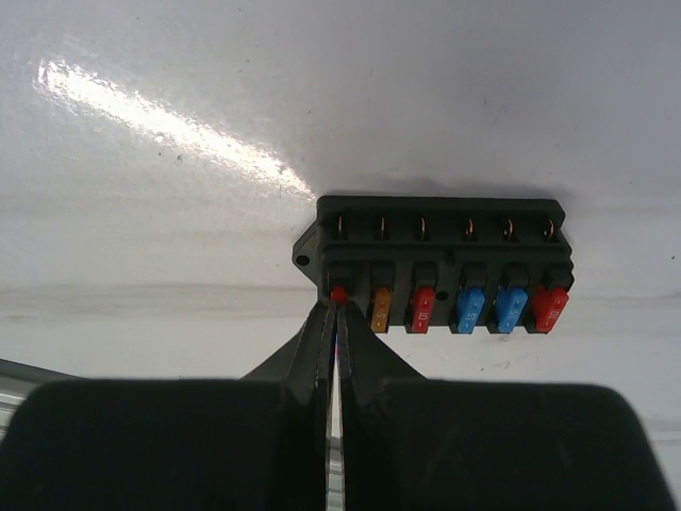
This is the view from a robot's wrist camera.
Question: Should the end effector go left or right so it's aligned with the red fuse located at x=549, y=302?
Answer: right

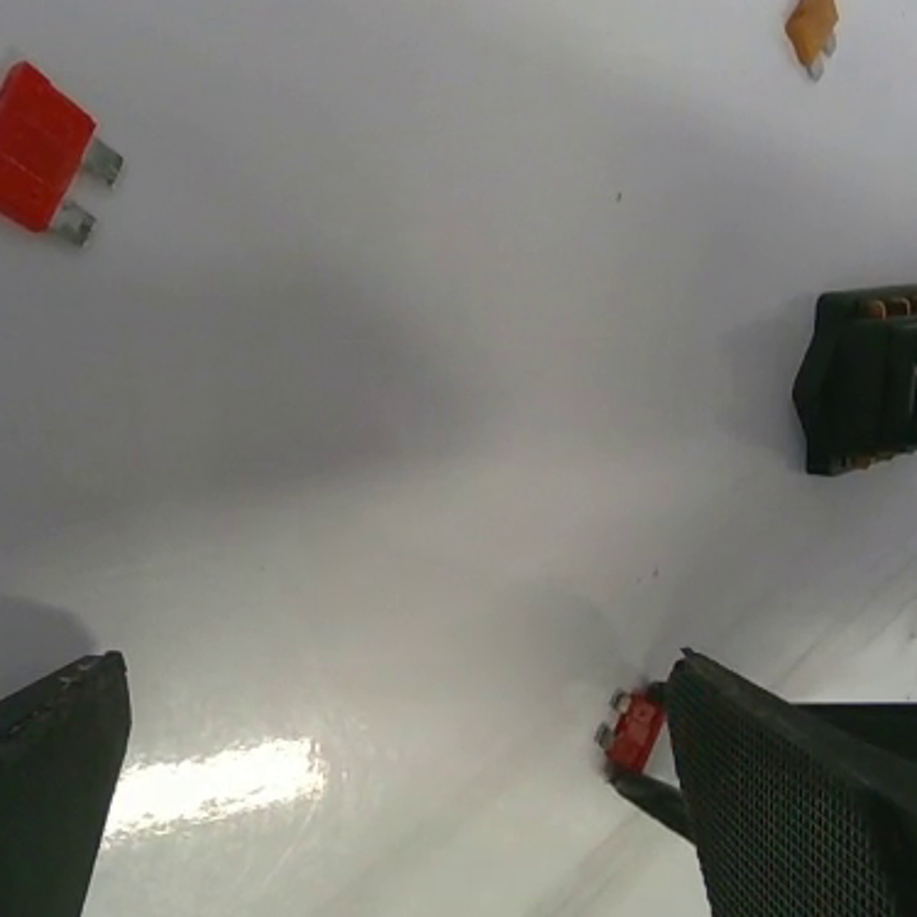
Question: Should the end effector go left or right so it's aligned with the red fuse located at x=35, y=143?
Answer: left

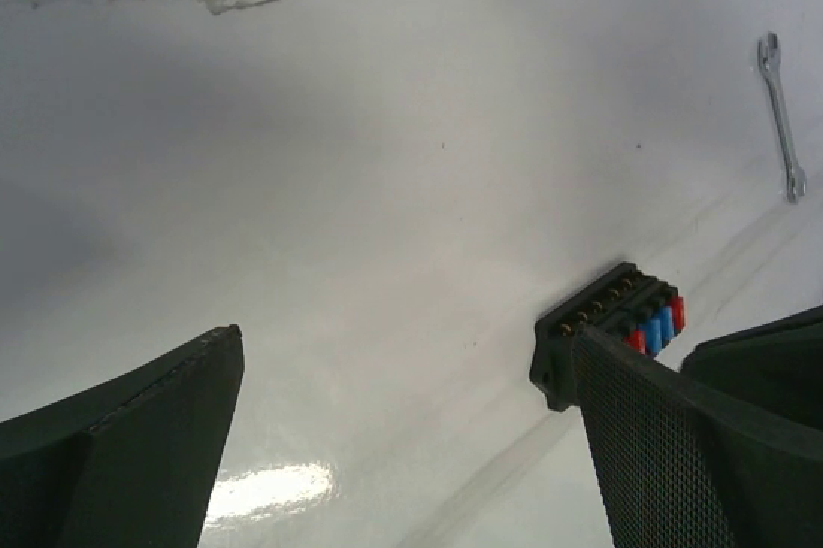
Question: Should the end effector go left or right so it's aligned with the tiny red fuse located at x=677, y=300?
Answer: right

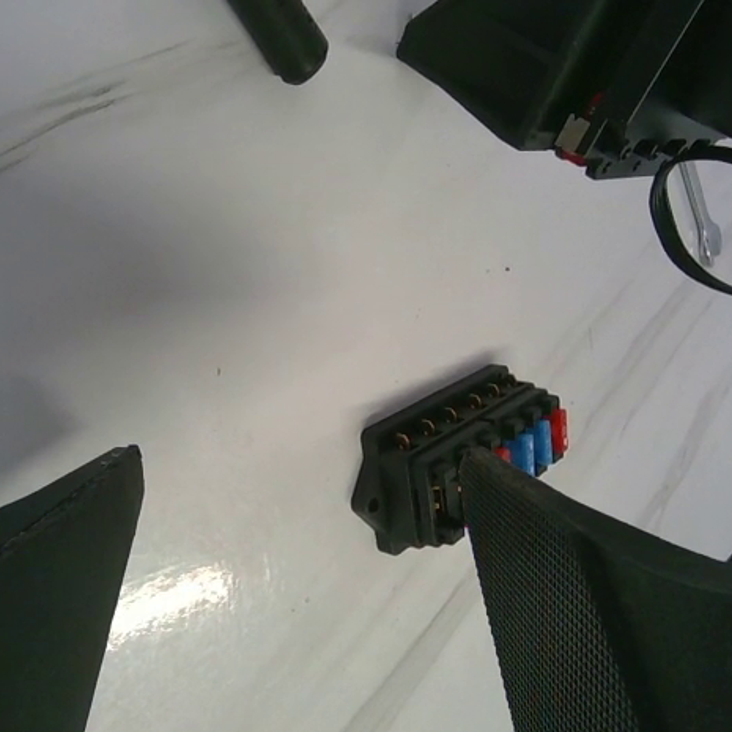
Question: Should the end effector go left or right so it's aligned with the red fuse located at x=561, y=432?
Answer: right

